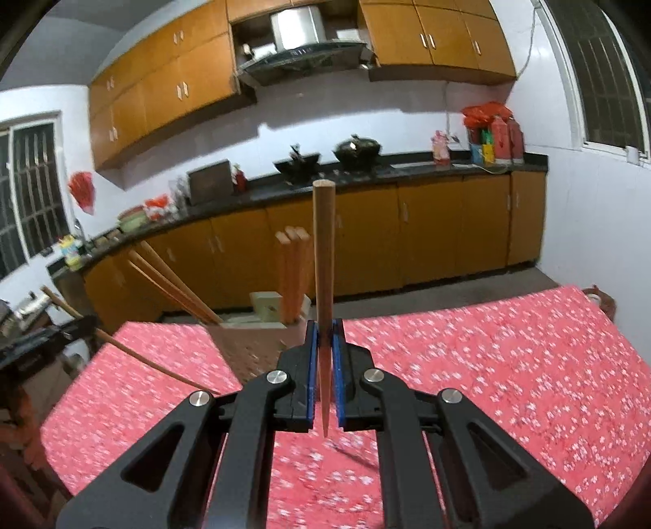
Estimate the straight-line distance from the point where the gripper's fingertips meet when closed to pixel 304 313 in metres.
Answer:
0.146

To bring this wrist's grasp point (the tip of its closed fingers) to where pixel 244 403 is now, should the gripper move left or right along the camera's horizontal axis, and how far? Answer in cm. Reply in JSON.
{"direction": "left", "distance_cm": 2.5}

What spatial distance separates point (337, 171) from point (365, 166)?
0.188 metres

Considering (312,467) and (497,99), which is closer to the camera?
(312,467)

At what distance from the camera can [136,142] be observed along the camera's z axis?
1429 millimetres

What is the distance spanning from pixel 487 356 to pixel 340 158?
4.865 feet

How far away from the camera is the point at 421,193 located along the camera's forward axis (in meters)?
1.321

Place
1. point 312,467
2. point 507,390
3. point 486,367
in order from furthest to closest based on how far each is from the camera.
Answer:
point 486,367 → point 507,390 → point 312,467

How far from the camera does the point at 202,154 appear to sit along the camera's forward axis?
1806mm

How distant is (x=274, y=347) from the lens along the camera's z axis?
28.0 centimetres

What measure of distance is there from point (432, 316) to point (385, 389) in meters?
0.416

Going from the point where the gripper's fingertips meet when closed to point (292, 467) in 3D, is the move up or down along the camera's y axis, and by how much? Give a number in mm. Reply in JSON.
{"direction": "down", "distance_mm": 203}

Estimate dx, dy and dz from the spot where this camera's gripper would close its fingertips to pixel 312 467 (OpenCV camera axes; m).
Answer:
(-0.015, 0.200, 0.092)

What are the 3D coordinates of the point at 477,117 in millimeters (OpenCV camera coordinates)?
(1156, -1116, 1407)

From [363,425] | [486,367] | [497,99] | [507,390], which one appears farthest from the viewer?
[497,99]

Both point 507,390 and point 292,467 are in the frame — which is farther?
point 507,390

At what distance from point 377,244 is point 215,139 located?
1.548 meters

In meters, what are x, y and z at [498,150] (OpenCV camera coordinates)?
(1.239, -0.810, 1.340)

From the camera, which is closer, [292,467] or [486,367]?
[292,467]

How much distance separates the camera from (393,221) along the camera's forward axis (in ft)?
4.607

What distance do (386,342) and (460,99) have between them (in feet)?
6.868

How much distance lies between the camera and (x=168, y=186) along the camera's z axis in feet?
6.298

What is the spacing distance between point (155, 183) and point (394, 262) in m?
2.212

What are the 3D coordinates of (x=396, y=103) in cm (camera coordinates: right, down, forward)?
(54.4, -122.6, 158.5)

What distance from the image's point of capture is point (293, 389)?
73mm

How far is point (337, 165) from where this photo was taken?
180.8 centimetres

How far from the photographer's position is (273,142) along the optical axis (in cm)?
176.0
